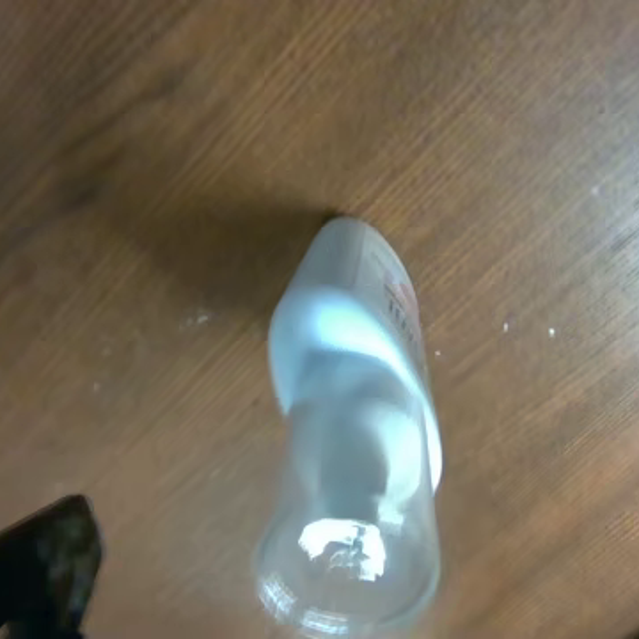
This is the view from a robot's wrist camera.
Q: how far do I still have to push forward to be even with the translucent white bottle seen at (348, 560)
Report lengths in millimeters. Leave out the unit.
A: 6
